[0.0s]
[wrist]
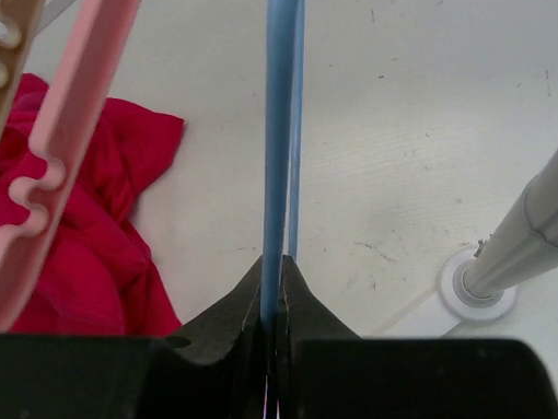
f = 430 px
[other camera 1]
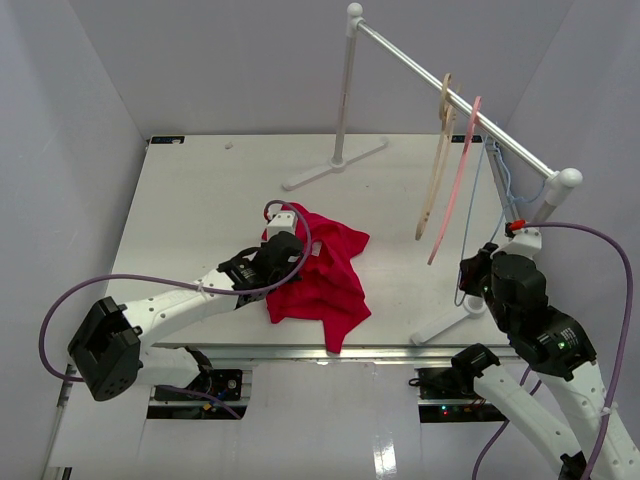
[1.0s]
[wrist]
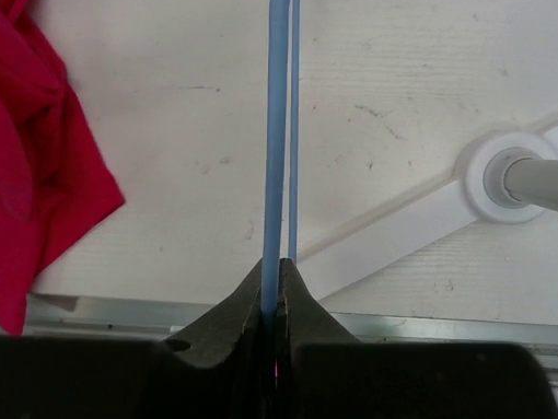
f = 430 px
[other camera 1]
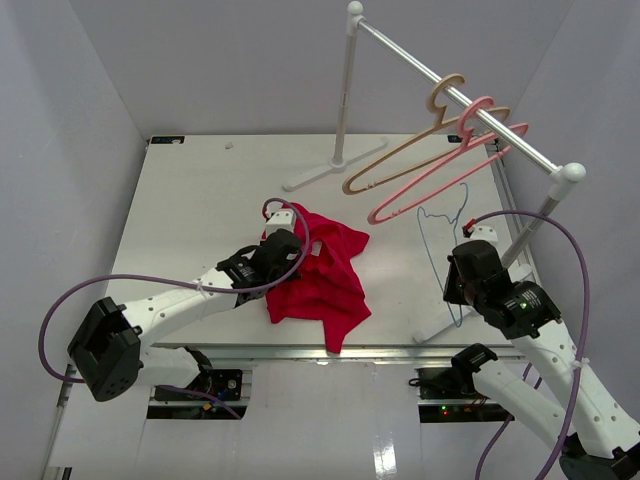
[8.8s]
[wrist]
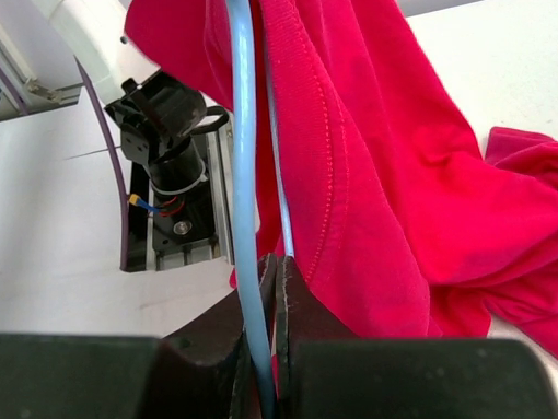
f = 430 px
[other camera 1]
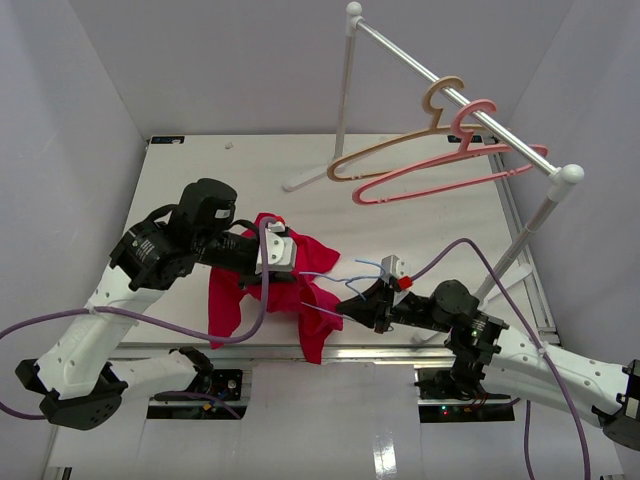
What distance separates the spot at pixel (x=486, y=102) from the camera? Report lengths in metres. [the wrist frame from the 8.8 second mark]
0.538 m
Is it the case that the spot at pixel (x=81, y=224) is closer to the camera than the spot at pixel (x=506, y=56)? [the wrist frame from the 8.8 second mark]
Yes
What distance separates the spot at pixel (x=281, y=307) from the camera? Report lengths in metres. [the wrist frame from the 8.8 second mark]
0.096 m
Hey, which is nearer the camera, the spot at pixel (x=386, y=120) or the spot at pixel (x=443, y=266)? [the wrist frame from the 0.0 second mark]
The spot at pixel (x=443, y=266)
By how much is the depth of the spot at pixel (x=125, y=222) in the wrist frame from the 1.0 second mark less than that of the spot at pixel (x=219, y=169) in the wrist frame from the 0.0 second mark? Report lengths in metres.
0.114 m
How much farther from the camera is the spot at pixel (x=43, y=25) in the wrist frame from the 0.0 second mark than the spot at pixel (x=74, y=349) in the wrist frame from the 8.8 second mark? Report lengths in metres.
0.517 m
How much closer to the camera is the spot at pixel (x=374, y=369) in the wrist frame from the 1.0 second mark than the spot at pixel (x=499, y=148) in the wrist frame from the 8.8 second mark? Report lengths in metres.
0.416 m
